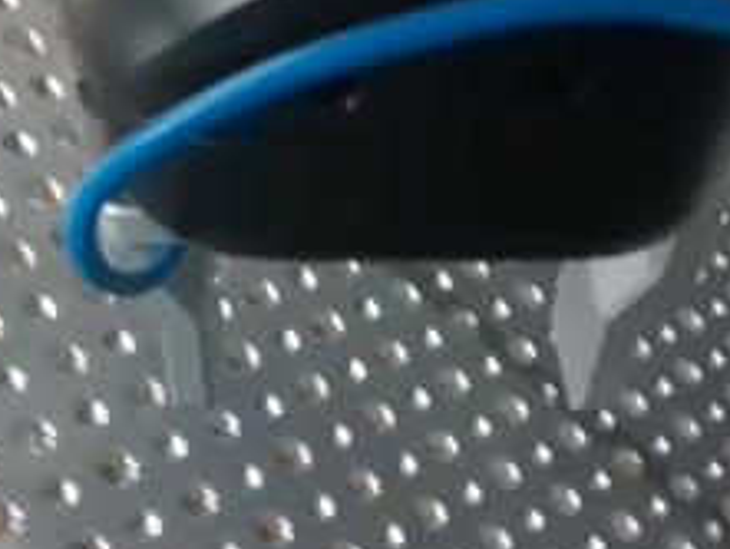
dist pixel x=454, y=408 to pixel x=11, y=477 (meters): 0.120
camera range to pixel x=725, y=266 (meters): 0.356
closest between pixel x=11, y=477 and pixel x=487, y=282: pixel x=11, y=477
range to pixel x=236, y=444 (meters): 0.243
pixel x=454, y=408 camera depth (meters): 0.278
